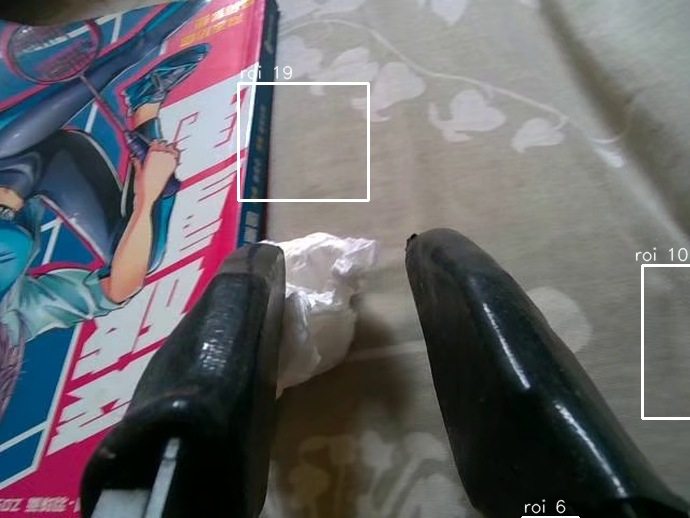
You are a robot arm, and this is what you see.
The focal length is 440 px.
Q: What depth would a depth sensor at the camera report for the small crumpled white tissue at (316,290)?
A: The z-distance from the camera to the small crumpled white tissue at (316,290) is 118mm.
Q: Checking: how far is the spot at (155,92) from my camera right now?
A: The scene depth at the spot at (155,92) is 176mm.
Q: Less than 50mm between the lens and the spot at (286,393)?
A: No.
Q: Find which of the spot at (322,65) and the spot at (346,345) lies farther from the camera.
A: From the camera's viewpoint, the farther of the spot at (322,65) and the spot at (346,345) is the spot at (322,65).
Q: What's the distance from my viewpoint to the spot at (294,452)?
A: The camera sees the spot at (294,452) at a depth of 109mm.
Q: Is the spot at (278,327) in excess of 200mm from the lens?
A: No.
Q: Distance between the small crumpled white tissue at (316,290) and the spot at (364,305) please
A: Measured point to point, the small crumpled white tissue at (316,290) and the spot at (364,305) are 14mm apart.
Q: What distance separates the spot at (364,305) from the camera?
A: The photo places the spot at (364,305) at a depth of 119mm.
